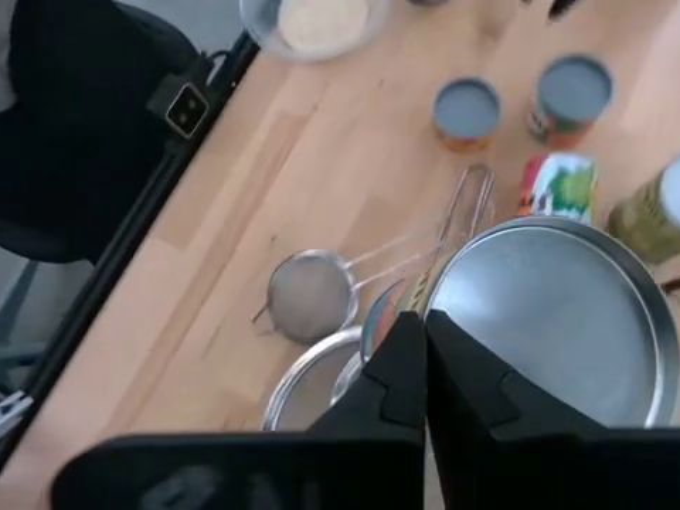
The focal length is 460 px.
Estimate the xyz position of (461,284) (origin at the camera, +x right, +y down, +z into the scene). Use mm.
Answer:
(34, 8, 127)

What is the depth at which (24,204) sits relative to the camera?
25.18 inches

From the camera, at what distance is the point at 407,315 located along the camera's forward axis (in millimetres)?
97

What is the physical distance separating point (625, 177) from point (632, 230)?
0.250ft

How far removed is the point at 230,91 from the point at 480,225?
0.307m

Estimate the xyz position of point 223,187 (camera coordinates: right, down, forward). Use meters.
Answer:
(-0.118, -0.069, 0.484)

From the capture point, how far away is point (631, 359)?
0.126m

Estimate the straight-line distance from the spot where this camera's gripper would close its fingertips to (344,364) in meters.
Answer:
0.291

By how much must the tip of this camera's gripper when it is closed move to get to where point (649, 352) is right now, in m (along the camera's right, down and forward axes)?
(0.071, 0.010, 0.019)

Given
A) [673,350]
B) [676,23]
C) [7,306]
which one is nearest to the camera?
[673,350]

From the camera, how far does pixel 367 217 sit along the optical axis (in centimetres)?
44.7

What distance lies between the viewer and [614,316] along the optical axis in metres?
0.129

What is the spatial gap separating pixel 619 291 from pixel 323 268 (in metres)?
0.292

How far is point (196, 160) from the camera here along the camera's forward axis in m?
0.497

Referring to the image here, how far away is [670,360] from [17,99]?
2.428ft

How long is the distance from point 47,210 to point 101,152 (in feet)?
0.441

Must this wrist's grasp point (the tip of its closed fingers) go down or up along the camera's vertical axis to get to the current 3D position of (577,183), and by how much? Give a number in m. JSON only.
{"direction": "up", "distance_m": 0.077}

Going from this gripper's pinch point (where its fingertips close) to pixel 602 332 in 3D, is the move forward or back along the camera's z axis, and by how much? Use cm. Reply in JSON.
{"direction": "forward", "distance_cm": 2.0}

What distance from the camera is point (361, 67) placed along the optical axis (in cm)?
48.5

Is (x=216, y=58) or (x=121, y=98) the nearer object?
(x=216, y=58)

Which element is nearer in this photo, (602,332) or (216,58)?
(602,332)

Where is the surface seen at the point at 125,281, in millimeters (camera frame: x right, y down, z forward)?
(-214, 26, 481)

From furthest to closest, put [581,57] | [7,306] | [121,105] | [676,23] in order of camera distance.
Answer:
[7,306] → [121,105] → [676,23] → [581,57]

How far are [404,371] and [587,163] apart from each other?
14.27 inches

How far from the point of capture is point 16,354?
3.108 feet

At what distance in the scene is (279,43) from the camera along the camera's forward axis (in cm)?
47.7

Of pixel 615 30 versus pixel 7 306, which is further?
pixel 7 306
